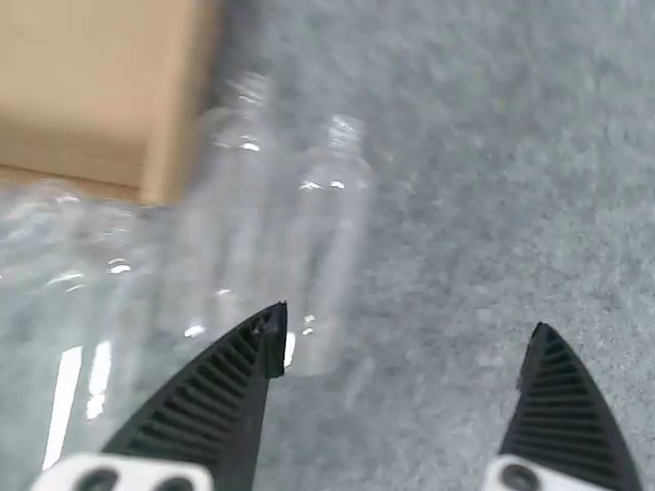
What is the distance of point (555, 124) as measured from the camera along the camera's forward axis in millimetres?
247

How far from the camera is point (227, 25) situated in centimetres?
22.7

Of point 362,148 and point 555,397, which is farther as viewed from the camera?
point 362,148

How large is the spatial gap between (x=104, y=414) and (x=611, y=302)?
0.934 feet

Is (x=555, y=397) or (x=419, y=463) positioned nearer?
(x=555, y=397)

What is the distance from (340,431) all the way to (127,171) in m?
0.179

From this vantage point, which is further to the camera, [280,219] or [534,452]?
[280,219]

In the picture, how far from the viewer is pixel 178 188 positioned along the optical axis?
0.221 m

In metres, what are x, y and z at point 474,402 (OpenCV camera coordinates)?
(0.079, 0.089, 0.263)

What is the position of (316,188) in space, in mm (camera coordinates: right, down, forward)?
(-10, -30, 238)

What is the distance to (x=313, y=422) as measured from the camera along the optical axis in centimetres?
25.5

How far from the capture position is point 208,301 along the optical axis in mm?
241

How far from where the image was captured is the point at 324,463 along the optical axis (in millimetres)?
260

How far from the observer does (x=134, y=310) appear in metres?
0.238

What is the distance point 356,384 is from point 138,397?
0.380 ft

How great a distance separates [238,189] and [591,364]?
0.221m

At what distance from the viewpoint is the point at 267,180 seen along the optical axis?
23.6 cm

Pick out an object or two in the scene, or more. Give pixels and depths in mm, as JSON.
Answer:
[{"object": "box", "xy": [97, 93], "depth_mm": 230}]
